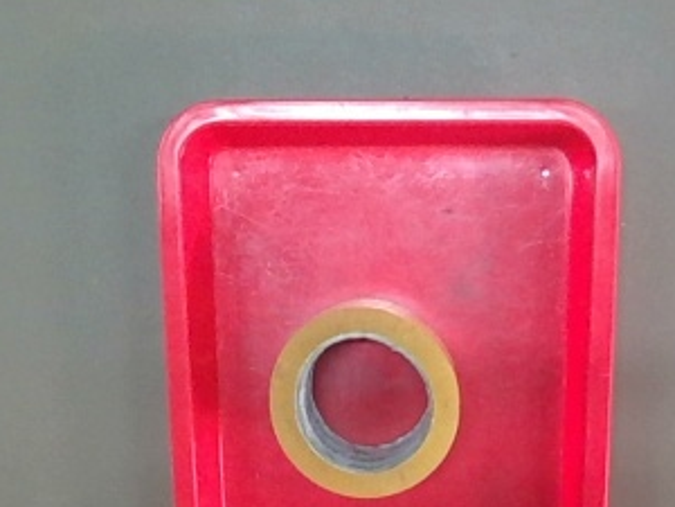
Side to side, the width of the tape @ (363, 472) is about 10.8 cm.
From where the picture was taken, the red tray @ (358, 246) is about 53.5 cm away.
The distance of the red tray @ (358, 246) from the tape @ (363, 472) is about 13.7 cm.
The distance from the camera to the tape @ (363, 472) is 51.4 cm.
